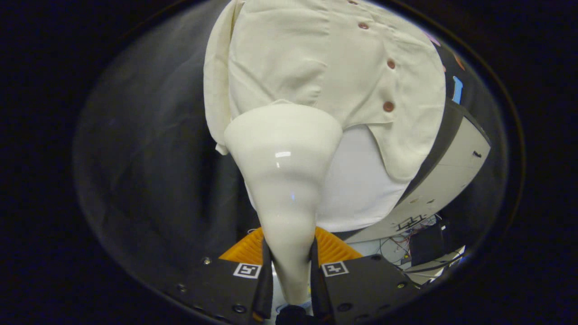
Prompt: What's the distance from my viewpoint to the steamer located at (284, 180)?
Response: about 105 mm

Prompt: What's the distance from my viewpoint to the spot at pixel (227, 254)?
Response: about 83 mm

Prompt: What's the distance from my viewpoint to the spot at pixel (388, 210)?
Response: about 265 mm

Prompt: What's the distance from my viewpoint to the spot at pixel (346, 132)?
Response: about 192 mm

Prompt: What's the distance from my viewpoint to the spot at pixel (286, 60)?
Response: about 134 mm

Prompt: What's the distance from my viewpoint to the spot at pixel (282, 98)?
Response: about 172 mm

